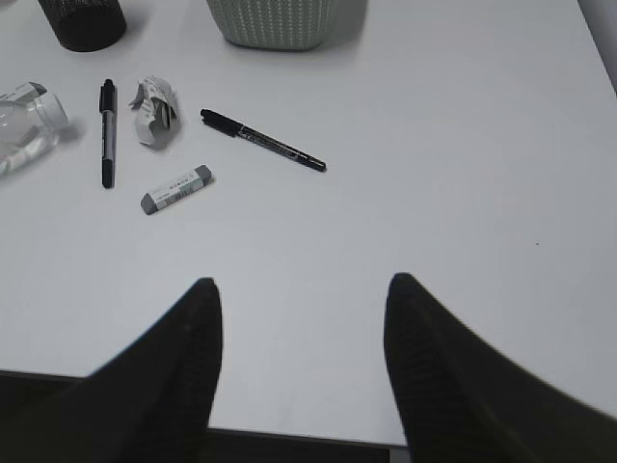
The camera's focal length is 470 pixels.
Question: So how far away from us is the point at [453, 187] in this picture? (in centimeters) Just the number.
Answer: 41.7

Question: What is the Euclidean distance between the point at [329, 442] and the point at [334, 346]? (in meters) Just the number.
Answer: 0.061

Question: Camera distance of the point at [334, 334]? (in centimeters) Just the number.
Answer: 34.2

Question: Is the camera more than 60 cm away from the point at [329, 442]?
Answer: no

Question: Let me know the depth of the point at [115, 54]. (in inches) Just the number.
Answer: 20.7

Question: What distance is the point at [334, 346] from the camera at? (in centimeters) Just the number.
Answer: 33.7

